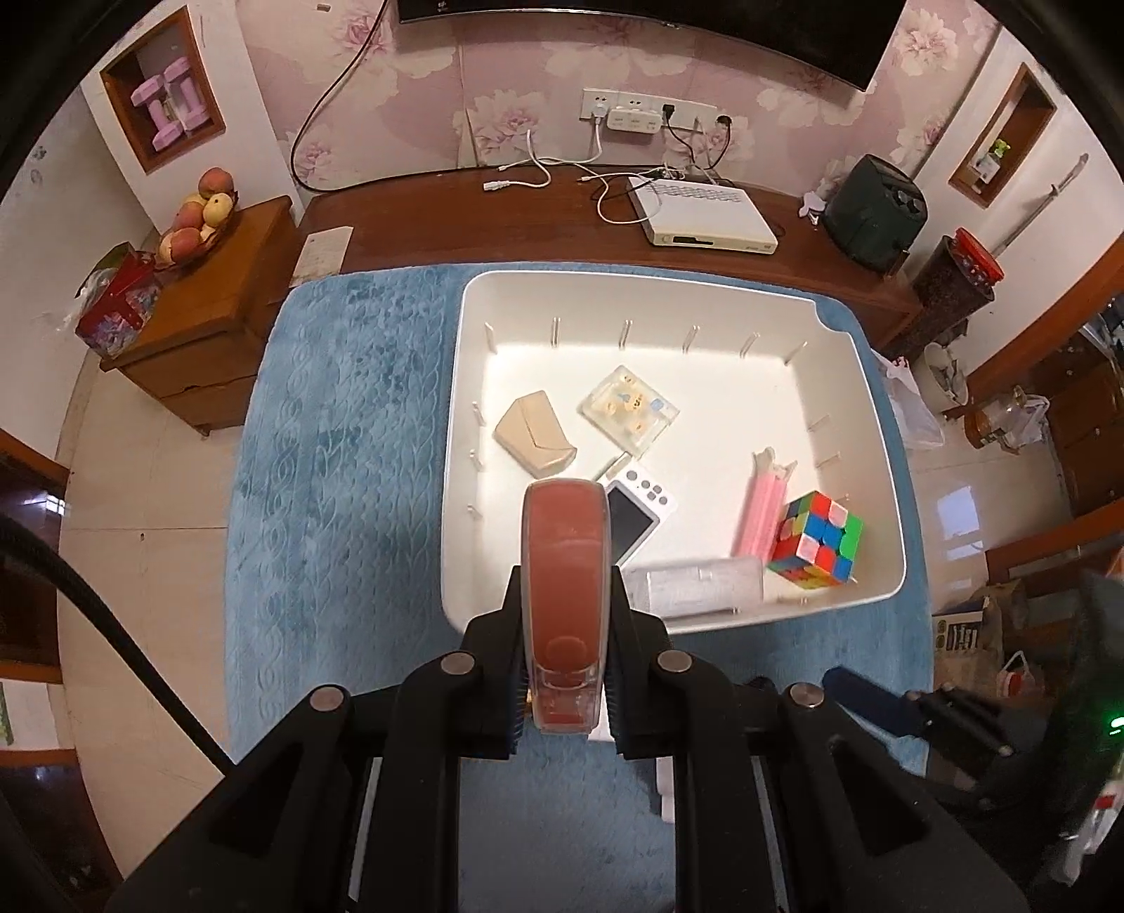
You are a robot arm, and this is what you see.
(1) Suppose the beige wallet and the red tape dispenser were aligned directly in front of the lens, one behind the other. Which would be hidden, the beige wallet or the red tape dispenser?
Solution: the beige wallet
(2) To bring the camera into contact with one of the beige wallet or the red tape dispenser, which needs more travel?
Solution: the beige wallet
